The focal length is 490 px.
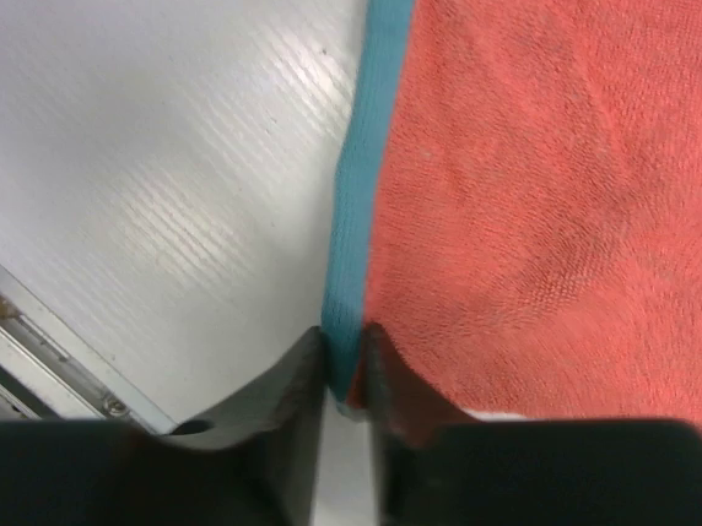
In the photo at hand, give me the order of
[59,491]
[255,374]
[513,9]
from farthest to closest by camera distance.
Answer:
[255,374], [513,9], [59,491]

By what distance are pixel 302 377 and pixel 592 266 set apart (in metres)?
0.093

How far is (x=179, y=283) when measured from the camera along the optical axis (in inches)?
5.72

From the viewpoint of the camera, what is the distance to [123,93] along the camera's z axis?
13.6 centimetres

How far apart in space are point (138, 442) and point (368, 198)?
0.351 ft

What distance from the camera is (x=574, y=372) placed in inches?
5.90

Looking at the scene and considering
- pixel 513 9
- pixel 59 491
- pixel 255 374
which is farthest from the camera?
pixel 255 374

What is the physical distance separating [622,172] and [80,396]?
6.87 inches

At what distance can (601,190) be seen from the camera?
0.138 meters

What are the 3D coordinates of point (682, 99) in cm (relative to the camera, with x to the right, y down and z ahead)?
(9.7, -4.8, 13.9)

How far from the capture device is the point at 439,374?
148 mm

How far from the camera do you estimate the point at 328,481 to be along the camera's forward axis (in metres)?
0.159

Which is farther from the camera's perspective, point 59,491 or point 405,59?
point 405,59

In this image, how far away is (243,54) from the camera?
0.137 m

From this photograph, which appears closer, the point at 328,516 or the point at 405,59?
the point at 405,59

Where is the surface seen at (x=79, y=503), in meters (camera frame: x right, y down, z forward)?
(-0.017, 0.015, 0.031)

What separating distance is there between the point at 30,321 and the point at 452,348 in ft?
0.412

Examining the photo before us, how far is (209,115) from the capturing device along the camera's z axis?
0.455 feet

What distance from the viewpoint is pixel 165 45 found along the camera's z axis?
0.444ft

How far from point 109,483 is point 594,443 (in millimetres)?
33

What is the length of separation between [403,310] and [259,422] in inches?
2.82

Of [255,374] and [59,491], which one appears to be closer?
[59,491]

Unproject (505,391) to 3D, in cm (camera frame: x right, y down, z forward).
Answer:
(4.9, 4.1, 15.1)
